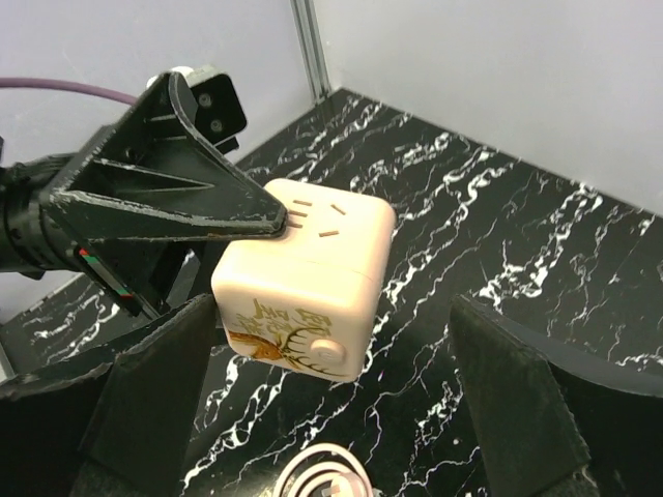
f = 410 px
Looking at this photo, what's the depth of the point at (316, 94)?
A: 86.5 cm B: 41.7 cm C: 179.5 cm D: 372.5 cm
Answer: A: 86.5 cm
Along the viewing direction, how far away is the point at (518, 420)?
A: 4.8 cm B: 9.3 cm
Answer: B: 9.3 cm
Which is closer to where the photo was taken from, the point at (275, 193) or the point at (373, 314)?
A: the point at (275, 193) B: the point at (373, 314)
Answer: B: the point at (373, 314)
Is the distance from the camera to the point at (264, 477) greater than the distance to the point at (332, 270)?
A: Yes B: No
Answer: A: Yes
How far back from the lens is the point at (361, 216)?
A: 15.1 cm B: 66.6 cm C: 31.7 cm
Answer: A: 15.1 cm
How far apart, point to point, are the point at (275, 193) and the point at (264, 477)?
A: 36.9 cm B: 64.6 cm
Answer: A: 36.9 cm
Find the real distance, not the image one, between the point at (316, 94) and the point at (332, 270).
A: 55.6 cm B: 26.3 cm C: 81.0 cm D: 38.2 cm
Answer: C: 81.0 cm
